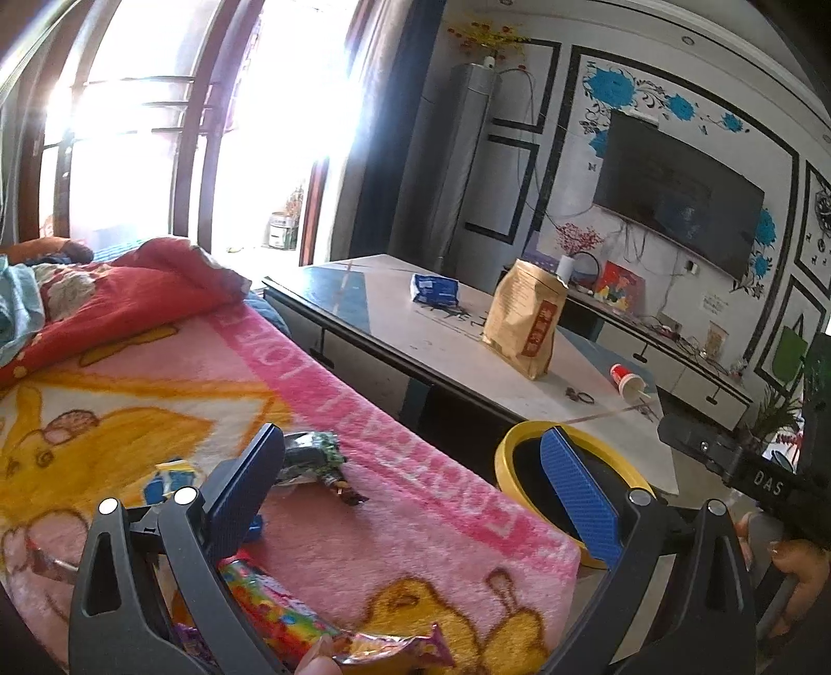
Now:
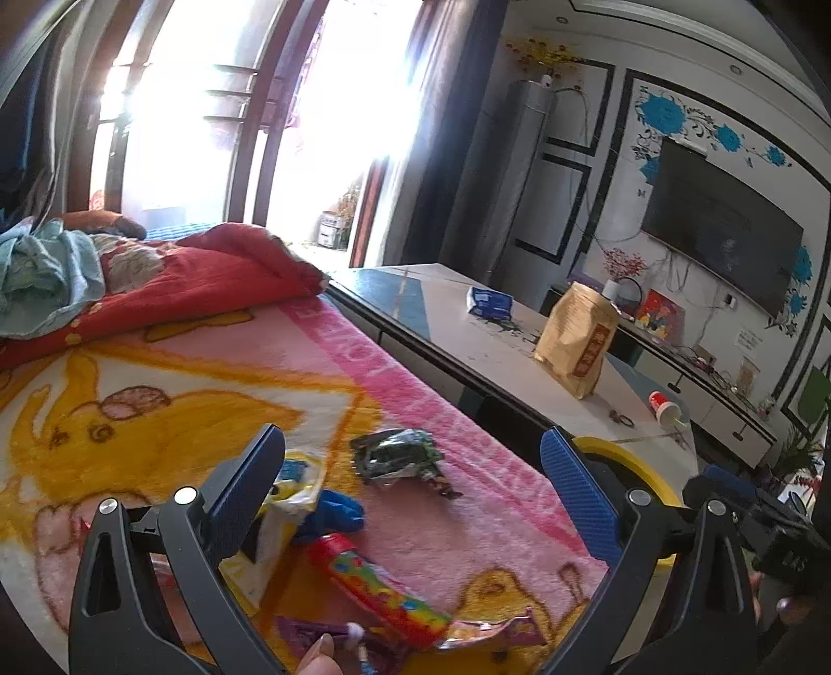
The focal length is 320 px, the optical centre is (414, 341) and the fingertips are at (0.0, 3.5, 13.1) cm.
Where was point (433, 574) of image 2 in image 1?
[337, 584]
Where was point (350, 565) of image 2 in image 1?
[237, 575]
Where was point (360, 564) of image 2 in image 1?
[247, 574]
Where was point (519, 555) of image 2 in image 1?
[437, 563]
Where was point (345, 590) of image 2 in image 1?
[236, 600]
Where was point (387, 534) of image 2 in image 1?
[289, 543]
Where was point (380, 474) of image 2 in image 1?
[279, 481]
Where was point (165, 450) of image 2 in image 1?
[94, 469]
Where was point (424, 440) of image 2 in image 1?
[326, 442]
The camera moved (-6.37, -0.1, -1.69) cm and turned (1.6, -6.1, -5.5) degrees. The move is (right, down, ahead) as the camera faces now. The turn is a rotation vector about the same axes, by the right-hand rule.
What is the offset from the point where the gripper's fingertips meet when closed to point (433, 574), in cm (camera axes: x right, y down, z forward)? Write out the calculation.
In image 1: (337, 584)
Lens distortion: too large to triangulate
Depth by eye ≈ 18.2 cm
Right of the camera ≈ 1.4 cm
Down from the camera ≈ 16.5 cm
From the fingertips = (right, down, depth) - fingertips = (1.4, 16.5, 18.2) - (0.0, 3.5, 13.1) = (1.4, 13.0, 5.1) cm
Is that point where the fingertips would close? no
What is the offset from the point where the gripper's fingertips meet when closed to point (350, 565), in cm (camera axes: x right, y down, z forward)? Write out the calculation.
In image 1: (237, 575)
Lens distortion: too large to triangulate
Depth by eye ≈ 14.7 cm
Right of the camera ≈ -3.6 cm
Down from the camera ≈ 12.8 cm
From the fingertips = (right, down, depth) - fingertips = (-3.6, 12.8, 14.7) - (0.0, 3.5, 13.1) = (-3.6, 9.3, 1.6) cm
Is that point where the fingertips would close? no
